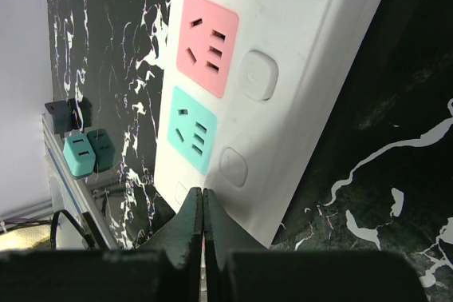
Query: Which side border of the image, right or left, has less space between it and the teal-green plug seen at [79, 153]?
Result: left
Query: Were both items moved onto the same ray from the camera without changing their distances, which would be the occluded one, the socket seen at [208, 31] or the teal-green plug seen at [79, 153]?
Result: the teal-green plug
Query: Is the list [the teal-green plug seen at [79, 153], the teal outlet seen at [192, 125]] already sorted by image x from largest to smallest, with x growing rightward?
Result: no
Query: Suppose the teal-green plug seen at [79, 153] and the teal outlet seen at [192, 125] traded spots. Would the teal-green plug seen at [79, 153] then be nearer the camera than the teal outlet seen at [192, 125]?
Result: yes
